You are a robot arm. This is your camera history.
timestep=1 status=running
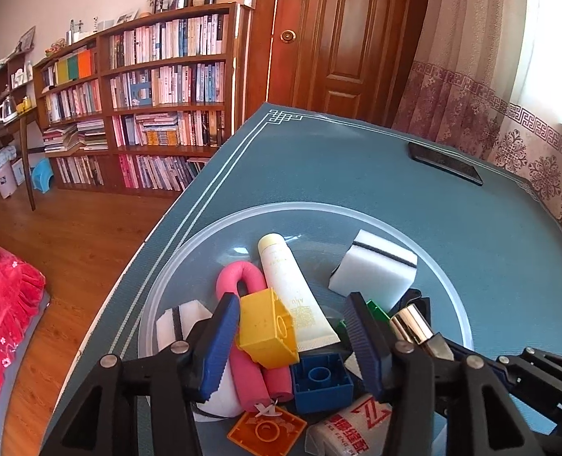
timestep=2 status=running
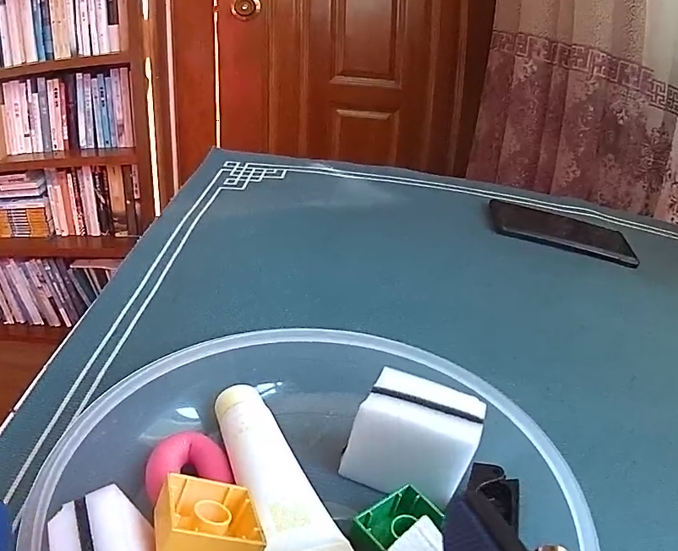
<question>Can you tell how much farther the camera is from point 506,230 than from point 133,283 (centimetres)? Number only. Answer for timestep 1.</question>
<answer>9.1</answer>
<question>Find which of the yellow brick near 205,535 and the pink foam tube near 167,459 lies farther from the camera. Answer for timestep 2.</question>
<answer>pink foam tube</answer>
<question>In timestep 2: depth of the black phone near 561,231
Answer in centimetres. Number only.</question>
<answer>50.3</answer>
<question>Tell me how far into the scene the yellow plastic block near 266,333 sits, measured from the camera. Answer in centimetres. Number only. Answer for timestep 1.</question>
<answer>10.9</answer>
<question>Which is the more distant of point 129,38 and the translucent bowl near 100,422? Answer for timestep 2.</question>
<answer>point 129,38</answer>
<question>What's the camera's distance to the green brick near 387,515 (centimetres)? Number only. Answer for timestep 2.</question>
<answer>19.3</answer>
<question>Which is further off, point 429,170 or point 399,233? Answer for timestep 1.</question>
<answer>point 429,170</answer>
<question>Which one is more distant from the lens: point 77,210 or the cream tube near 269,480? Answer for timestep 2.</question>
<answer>point 77,210</answer>
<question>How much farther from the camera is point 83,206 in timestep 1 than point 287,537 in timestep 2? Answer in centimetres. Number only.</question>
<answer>117.8</answer>
